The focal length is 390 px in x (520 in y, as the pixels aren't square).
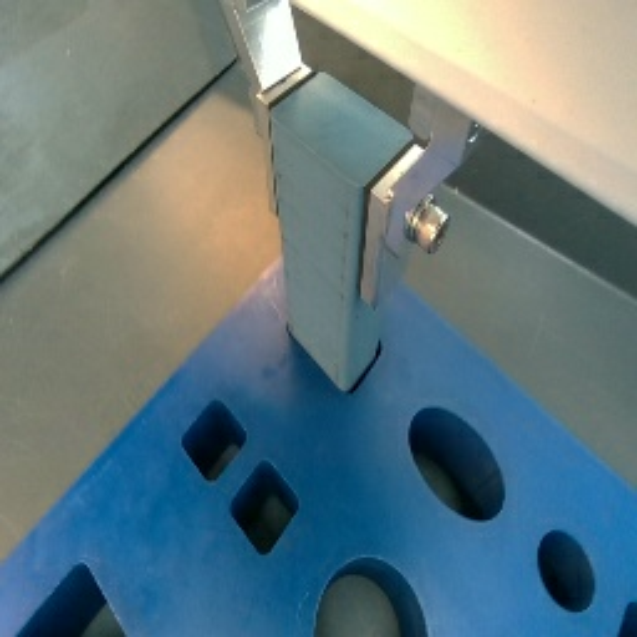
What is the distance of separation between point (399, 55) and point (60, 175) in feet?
0.97

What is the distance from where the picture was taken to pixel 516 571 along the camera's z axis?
15.5cm

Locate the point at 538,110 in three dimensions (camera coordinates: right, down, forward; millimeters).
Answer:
(40, -28, 68)

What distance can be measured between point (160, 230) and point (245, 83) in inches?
5.75

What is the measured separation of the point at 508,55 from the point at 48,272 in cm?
30.0

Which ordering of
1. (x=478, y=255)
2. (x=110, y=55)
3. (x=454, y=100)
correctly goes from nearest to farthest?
1. (x=454, y=100)
2. (x=478, y=255)
3. (x=110, y=55)

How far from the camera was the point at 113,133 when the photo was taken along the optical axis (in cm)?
31.0

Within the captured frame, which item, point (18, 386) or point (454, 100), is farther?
point (18, 386)

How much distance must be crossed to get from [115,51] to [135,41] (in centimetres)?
1.9

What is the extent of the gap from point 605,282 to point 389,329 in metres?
0.19

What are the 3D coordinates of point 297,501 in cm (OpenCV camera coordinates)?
(-0.6, 5.9, 16.7)

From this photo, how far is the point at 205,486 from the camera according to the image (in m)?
0.17

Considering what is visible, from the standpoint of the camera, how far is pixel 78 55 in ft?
0.97

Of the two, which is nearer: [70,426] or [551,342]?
[70,426]

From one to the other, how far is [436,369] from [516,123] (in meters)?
0.13

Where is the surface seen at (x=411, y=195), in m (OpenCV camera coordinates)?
(0.028, -0.026, 0.109)

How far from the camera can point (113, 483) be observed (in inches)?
6.56

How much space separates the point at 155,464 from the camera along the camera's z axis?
0.17m

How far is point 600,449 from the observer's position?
0.741 feet

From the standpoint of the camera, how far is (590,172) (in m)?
0.07

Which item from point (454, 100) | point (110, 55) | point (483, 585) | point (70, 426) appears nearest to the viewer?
point (454, 100)

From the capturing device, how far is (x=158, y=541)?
6.20 inches

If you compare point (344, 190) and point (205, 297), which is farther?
point (205, 297)
